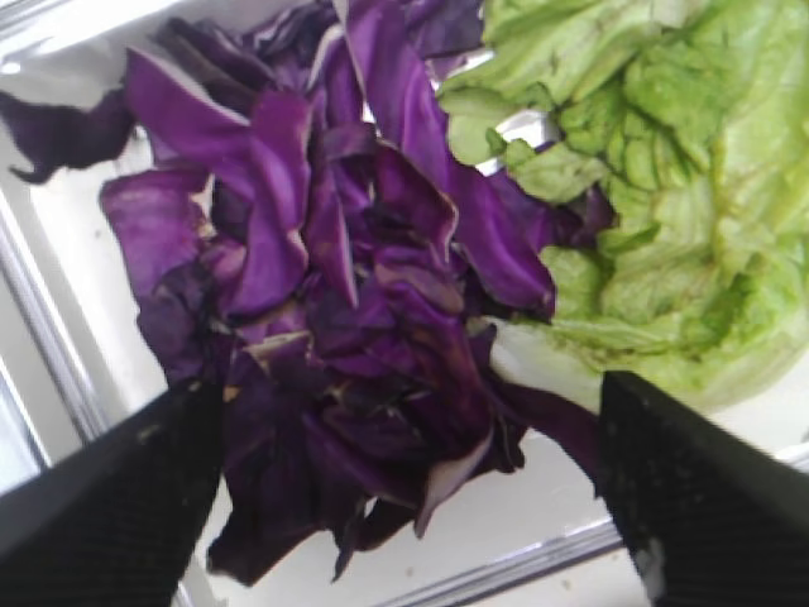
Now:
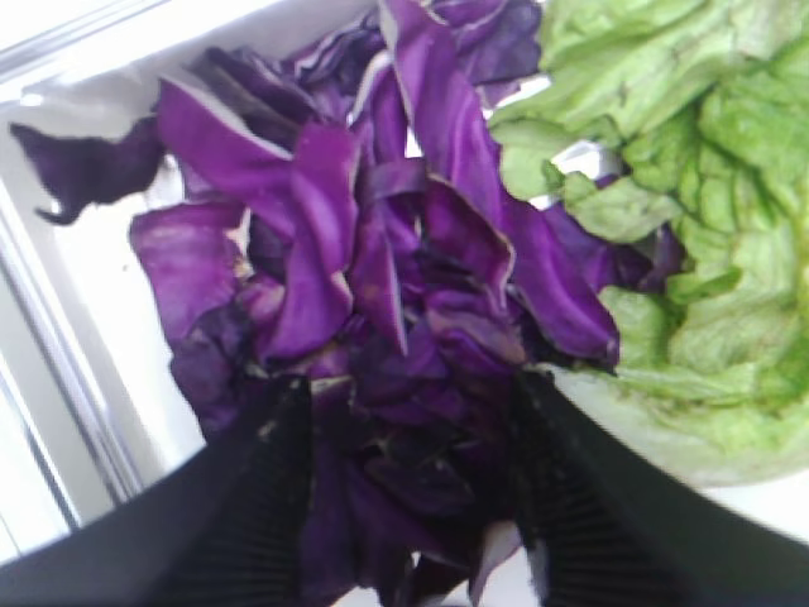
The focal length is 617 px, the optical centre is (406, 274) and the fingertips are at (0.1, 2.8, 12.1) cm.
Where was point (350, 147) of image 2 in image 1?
[302, 111]
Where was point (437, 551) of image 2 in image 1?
[388, 492]
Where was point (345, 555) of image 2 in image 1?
[303, 499]
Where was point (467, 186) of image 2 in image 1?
[415, 152]
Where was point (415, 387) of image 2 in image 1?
[368, 339]
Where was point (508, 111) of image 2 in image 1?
[453, 81]
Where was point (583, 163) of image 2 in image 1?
[527, 133]
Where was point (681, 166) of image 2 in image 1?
[609, 130]
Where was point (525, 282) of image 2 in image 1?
[468, 240]
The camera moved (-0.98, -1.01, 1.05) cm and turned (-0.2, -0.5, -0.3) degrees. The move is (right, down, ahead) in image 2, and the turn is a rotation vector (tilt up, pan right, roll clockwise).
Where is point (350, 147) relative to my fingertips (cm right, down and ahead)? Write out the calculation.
In image 1: (302, 111)
Lens distortion: small
Corrected for the turn = (302, 111) rotated by (0.2, 0.5, 0.3) degrees = (308, 108)
Disparity in x = 308 - 350 = -42 px
Pixels from centre = 308 - 406 = -98 px
Depth = (focal length * move right - pixels from centre * move ahead) / disparity = (617 * (-0.98) - (-98) * 1.05) / (-42) = (-604.66 - (-102.9)) / (-42) = -501.76 / (-42) = 11.9 cm
Right of the camera = (x - centre x) * depth / focal length = (350 - 406) * 11.9 / 617 = -1.1 cm
Down from the camera = (y - centre y) * depth / focal length = (147 - 274) * 11.9 / 617 = -2.4 cm
From the fingertips = (right, down, depth) - fingertips = (-1.1, -2.4, 11.9) - (0.1, 2.8, 12.1) = (-1.2, -5.2, -0.2) cm
Between the fingers? no
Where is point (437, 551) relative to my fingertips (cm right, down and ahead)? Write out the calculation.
In image 1: (388, 492)
Lens distortion: small
Corrected for the turn = (388, 492) rotated by (0.2, 0.5, 0.3) degrees = (392, 489)
Disparity in y = 489 - 551 = -62 px
Pixels from centre = 489 - 274 = 215 px
Depth = (focal length * move down - pixels from centre * move ahead) / disparity = (617 * (-1.01) - 215 * 1.05) / (-62) = (-623.17 - 225.75) / (-62) = -848.92 / (-62) = 13.7 cm
Right of the camera = (x - centre x) * depth / focal length = (437 - 406) * 13.7 / 617 = 0.7 cm
Down from the camera = (y - centre y) * depth / focal length = (551 - 274) * 13.7 / 617 = 6.2 cm
From the fingertips = (right, down, depth) - fingertips = (0.7, 6.2, 13.7) - (0.1, 2.8, 12.1) = (0.6, 3.4, 1.6) cm
Between the fingers? no
